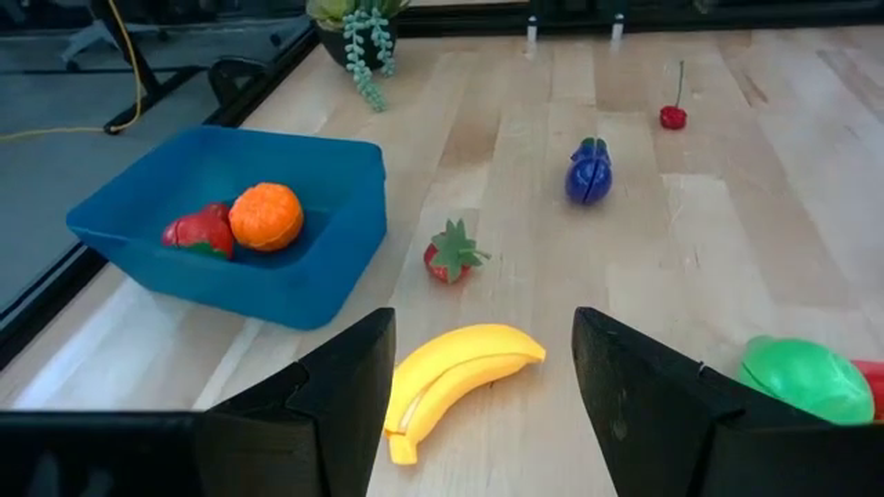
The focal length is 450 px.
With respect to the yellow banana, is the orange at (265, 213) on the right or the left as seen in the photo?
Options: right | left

left

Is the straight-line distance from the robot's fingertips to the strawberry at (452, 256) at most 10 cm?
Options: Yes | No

No

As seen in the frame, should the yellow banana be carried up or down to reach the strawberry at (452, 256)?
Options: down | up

up

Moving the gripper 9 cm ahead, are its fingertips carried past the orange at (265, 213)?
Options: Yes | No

No

